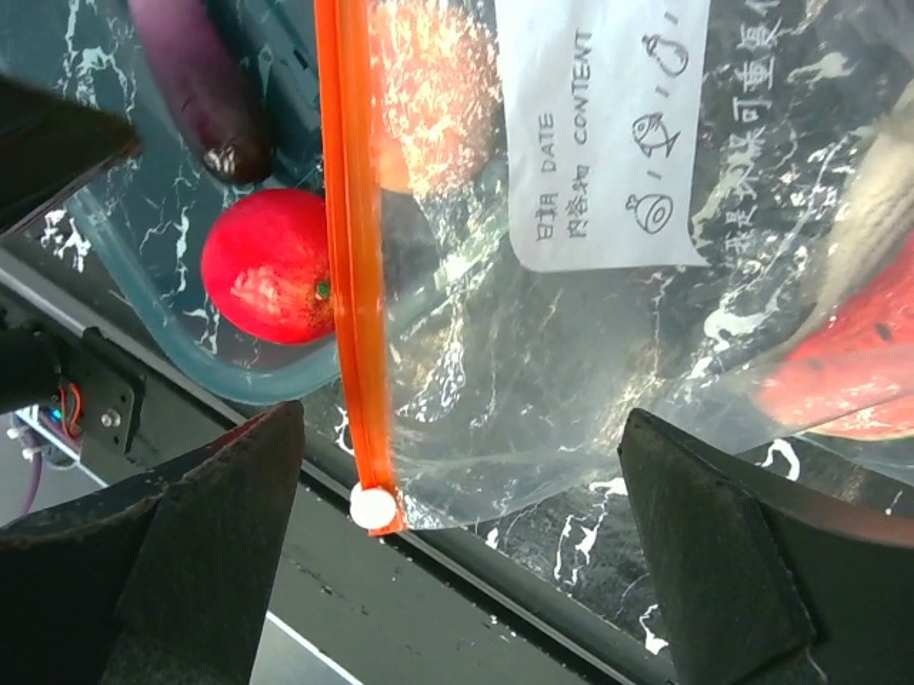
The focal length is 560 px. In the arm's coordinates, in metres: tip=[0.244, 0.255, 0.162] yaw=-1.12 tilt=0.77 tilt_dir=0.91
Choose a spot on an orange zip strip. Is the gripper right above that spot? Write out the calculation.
Orange zip strip: pixel (340, 20)
Where the gripper would land: (576, 331)
Error right in the image ≈ -0.013 m
Error up in the image ≈ 0.092 m
Image right, in the arm's axes = (cos(yaw), sin(yaw)) = (cos(-1.12), sin(-1.12)) = (0.436, -0.900)
Image up, in the arm's axes = (-sin(yaw), cos(yaw)) = (0.900, 0.436)
Move = error right × image right + error up × image up = -0.013 × (0.436, -0.900) + 0.092 × (0.900, 0.436) = (0.077, 0.052) m
Goal = tip + move = (0.244, 0.255) + (0.077, 0.052) = (0.321, 0.307) m
Distance to move = √(0.077² + 0.052²) = 0.093 m
Lined up (within 0.02 m)? 0.093 ≥ 0.02, so no
